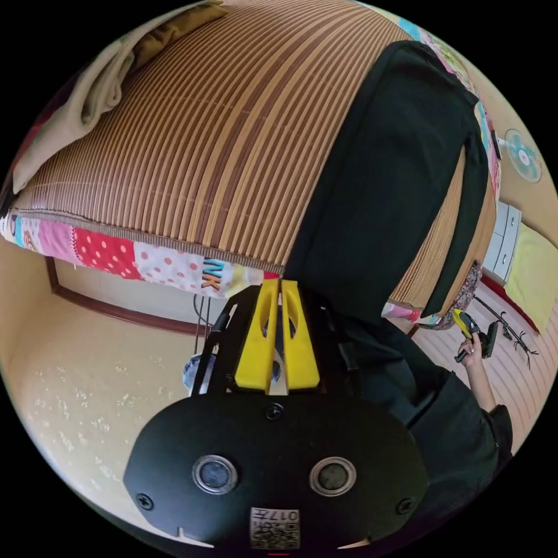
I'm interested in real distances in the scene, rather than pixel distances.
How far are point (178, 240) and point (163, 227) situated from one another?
0.027 meters

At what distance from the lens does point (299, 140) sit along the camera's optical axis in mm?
150

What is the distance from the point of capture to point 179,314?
3.723ft

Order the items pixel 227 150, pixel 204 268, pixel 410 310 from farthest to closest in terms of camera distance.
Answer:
pixel 410 310 > pixel 204 268 > pixel 227 150

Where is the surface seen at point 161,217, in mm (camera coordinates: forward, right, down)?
(151, -143, -79)

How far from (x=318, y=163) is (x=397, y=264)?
9.63 inches

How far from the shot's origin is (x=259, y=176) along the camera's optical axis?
164 mm

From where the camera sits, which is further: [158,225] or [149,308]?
[149,308]

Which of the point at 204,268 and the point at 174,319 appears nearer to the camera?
the point at 204,268

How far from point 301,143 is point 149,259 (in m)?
0.245

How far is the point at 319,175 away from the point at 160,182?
0.196m

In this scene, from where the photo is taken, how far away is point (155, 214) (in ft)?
0.483

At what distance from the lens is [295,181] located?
7.01 inches

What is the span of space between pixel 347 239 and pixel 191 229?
21.4 cm

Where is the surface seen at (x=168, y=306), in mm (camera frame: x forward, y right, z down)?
(1074, -883, 173)

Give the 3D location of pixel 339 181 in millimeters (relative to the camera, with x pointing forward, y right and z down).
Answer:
(187, 77, -140)

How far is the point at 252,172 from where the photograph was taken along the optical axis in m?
0.159

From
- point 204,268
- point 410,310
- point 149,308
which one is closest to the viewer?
point 204,268

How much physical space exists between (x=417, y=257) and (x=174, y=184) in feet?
1.579

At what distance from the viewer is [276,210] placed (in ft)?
0.625

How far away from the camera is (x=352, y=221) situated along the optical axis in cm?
21.8

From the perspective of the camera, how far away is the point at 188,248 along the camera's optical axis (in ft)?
0.584

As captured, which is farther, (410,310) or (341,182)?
(410,310)
